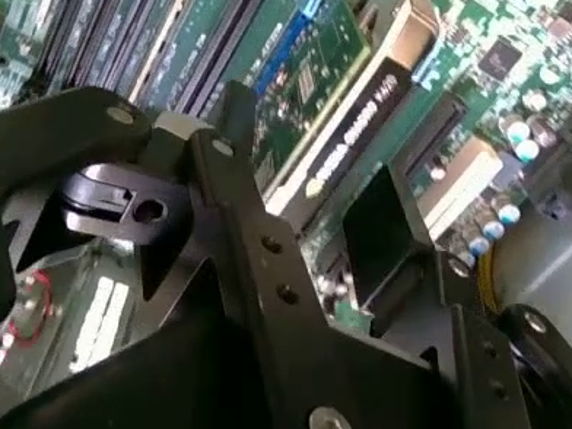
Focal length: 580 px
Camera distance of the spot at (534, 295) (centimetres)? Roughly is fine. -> 22 centimetres
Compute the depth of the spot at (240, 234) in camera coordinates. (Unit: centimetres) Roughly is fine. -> 9 centimetres
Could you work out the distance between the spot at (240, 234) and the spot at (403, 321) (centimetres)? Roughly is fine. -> 4 centimetres
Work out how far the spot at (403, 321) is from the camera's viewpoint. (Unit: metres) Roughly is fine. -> 0.11 metres
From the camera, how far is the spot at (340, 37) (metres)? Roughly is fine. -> 0.14 metres
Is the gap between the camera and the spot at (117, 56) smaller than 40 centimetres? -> yes
